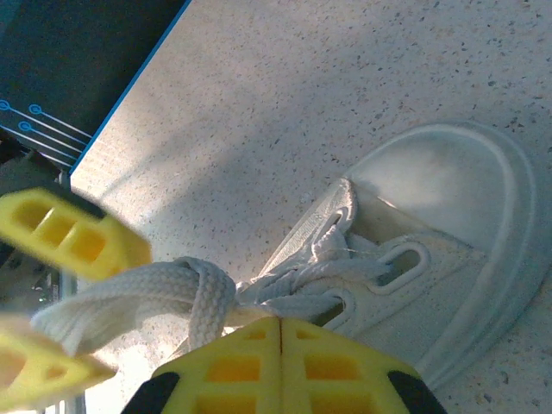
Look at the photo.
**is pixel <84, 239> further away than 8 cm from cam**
Yep.

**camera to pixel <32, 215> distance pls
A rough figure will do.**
It's 12 cm away.

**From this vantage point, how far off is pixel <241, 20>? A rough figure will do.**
39 cm.

